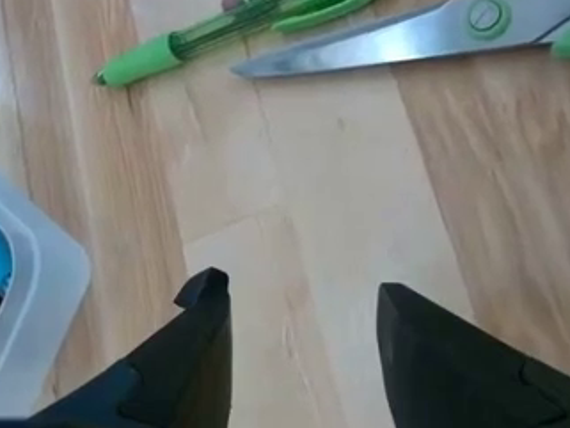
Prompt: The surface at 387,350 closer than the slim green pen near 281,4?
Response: yep

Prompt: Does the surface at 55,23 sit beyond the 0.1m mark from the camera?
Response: yep

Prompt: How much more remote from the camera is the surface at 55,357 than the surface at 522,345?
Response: 0.079m

